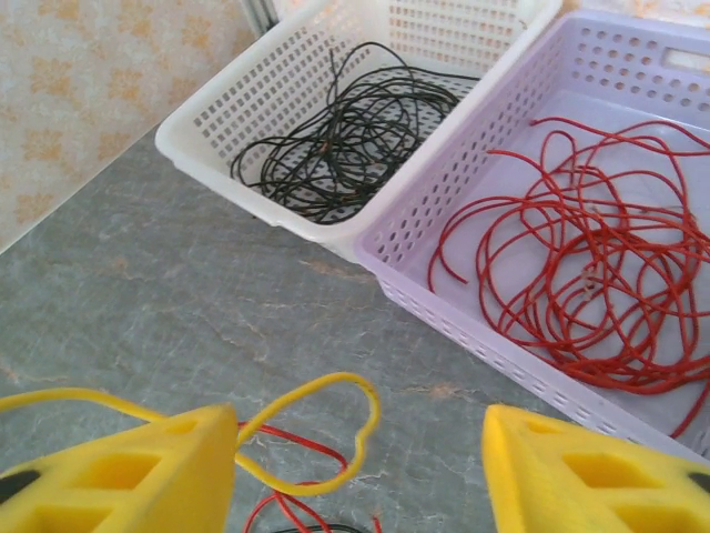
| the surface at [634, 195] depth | 37.8 cm. |
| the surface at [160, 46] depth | 65.3 cm. |
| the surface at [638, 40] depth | 39.1 cm. |
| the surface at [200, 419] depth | 8.1 cm. |
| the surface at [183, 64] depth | 69.2 cm. |
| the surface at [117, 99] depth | 64.2 cm. |
